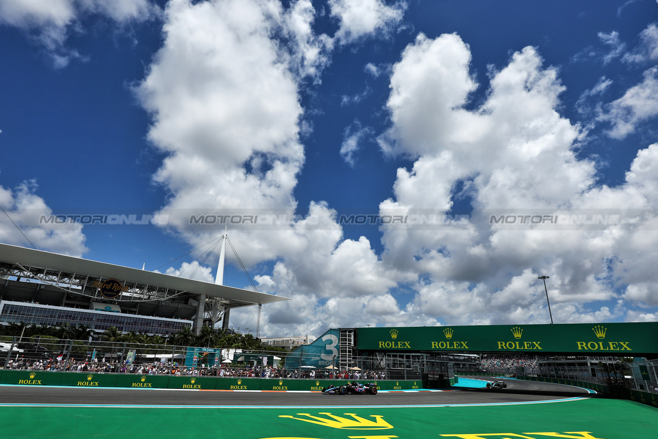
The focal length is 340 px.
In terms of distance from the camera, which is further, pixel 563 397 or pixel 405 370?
pixel 405 370

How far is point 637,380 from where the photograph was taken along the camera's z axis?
953 inches

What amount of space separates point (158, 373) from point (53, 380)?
19.0ft

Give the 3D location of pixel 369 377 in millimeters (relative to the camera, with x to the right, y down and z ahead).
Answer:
(3706, 14333, 30516)

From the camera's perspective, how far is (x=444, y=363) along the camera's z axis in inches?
1496

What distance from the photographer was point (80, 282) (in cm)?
7619

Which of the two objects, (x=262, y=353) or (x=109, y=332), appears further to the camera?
(x=109, y=332)

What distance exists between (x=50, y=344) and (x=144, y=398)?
9.61 m

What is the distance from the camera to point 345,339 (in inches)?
1459

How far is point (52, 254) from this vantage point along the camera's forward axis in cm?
6638

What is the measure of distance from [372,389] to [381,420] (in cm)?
1315

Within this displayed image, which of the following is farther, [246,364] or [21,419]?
[246,364]

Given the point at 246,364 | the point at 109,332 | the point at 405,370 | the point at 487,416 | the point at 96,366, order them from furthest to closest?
the point at 109,332, the point at 405,370, the point at 246,364, the point at 96,366, the point at 487,416

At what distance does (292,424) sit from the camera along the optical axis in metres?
10.6

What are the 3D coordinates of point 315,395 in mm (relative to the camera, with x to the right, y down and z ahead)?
(-898, 11607, 22188)

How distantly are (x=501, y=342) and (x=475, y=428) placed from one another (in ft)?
73.2

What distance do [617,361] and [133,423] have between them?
88664 millimetres

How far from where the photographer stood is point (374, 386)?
24.5 meters

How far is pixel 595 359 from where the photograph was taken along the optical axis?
251 feet

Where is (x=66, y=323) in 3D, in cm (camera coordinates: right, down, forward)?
(-5834, 2314, 7481)

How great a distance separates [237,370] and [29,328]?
2576 inches

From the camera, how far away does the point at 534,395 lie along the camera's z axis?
28125 mm

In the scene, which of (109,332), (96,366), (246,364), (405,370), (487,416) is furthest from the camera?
(109,332)
